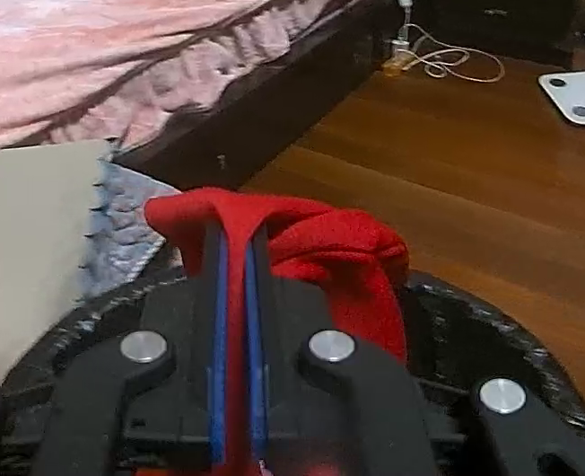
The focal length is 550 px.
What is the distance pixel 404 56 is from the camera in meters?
1.68

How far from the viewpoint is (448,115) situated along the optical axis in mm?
1457

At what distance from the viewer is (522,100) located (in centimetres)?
147.7

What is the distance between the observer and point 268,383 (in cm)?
8.3

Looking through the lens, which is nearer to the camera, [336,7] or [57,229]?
[57,229]

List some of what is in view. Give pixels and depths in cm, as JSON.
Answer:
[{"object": "red sock", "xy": [322, 263], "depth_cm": 13.2}]

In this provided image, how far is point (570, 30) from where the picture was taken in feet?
4.95

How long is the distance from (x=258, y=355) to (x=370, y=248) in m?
0.05

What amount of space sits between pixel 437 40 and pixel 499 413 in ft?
6.30

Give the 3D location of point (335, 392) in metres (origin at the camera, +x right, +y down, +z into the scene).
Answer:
(0.007, 0.024, 0.083)

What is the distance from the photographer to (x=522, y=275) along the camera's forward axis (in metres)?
1.02

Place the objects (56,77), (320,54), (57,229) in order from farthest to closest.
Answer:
1. (320,54)
2. (56,77)
3. (57,229)

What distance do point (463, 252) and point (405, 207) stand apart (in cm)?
18.3

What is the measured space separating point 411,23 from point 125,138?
44.85 inches

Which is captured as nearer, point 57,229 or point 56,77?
point 57,229

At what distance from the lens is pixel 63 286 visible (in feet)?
1.37

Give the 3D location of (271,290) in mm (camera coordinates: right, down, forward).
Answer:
(-4, 10, 102)

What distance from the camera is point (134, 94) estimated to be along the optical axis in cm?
95.8
